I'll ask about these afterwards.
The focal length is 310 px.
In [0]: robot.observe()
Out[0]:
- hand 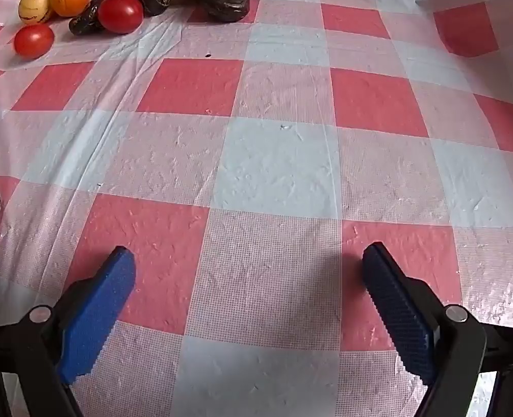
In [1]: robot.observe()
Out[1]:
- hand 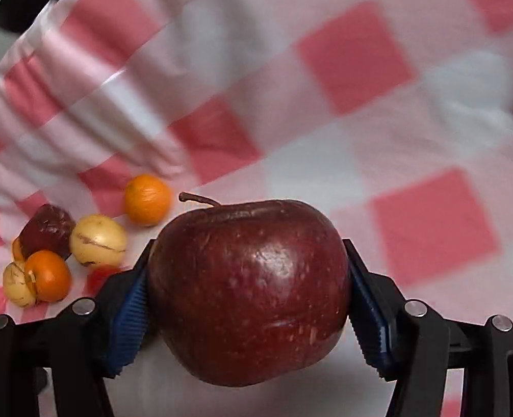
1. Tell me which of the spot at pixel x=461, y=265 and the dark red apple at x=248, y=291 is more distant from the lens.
the spot at pixel x=461, y=265
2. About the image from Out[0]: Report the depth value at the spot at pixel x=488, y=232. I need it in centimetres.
12.6 cm
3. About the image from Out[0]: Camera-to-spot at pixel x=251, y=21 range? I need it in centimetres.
21.8 cm
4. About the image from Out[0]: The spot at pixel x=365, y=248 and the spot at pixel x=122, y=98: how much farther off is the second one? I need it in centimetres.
4.5 cm
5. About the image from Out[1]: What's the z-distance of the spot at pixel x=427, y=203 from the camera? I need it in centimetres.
14.3 cm
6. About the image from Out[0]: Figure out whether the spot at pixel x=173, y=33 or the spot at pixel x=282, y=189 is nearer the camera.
the spot at pixel x=282, y=189
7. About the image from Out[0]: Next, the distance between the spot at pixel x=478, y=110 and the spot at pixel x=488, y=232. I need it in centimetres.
9.8 cm
